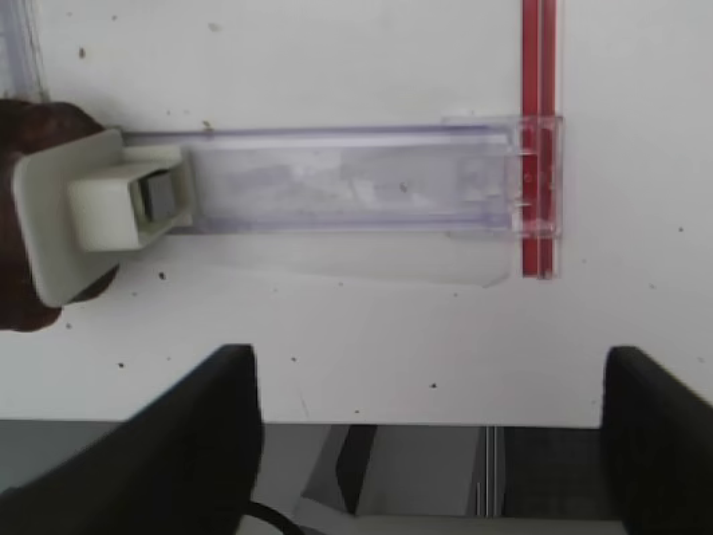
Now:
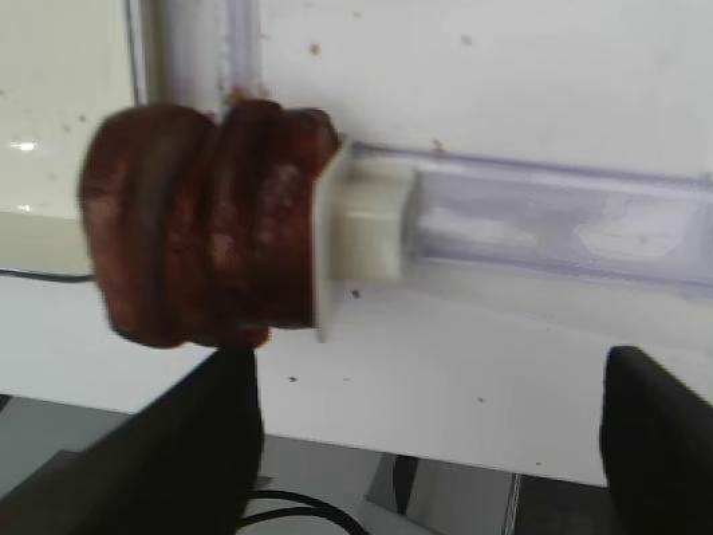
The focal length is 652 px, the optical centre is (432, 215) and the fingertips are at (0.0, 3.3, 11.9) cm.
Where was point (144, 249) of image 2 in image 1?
out of view
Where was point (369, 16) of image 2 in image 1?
[125, 18]
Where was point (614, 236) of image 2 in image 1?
[377, 188]
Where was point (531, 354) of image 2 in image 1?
[326, 310]
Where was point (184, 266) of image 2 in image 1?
out of view
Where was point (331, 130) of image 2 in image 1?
[89, 121]
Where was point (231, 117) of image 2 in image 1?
out of view
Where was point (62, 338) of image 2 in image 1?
out of view
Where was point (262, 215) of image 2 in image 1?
out of view
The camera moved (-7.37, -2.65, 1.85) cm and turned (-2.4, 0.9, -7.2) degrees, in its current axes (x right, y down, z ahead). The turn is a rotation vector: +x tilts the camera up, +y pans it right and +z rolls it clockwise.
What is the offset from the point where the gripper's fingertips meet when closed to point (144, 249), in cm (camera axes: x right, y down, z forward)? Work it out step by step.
Same point in image 1: out of view, so can't triangulate
Depth ≈ 14.2 cm
Right of the camera = (x − centre x) × depth / focal length = (144 − 432) × 14.2 / 652 = -6.3 cm
Down from the camera = (y − centre y) × depth / focal length = (249 − 215) × 14.2 / 652 = 0.7 cm
From the fingertips = (right, down, depth) − fingertips = (-6.3, 0.7, 14.2) − (0.0, 3.3, 11.9) = (-6.3, -2.6, 2.3) cm
Would the fingertips close on that exact spot? no
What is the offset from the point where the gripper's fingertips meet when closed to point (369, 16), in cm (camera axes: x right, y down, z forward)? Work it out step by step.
Same point in image 1: (125, 18)
Lens distortion: small
Without the rotation = (125, 18) rotated by (2.4, -0.9, 7.2) degrees = (137, -52)
Parallax in x = 137 − 369 = -232 px
Pixels from centre = 137 − 432 = -295 px
Depth = (focal length × move right − pixels from centre × move ahead) / parallax = (652 × (-7.37) − (-295) × 1.85) / (-232) = (-4805.24 − (-545.75)) / (-232) = -4259.49 / (-232) = 18.4 cm
Right of the camera = (x − centre x) × depth / focal length = (369 − 432) × 18.4 / 652 = -1.8 cm
Down from the camera = (y − centre y) × depth / focal length = (16 − 215) × 18.4 / 652 = -5.6 cm
From the fingertips = (right, down, depth) − fingertips = (-1.8, -5.6, 18.4) − (0.0, 3.3, 11.9) = (-1.8, -8.9, 6.5) cm
Would the fingertips close on that exact spot? no
